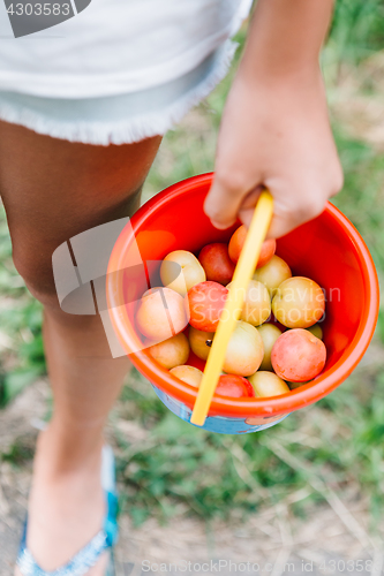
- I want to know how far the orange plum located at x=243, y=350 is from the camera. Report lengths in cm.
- Roughly 48.7 centimeters
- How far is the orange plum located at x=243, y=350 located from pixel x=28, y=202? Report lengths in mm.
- Roughly 162 millimeters
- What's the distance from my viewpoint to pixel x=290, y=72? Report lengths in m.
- Roughly 0.367 meters
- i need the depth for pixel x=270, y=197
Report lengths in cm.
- Roughly 38.0 centimeters
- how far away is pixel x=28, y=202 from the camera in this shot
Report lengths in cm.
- Roughly 44.6 centimeters
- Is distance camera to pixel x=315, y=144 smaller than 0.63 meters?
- Yes
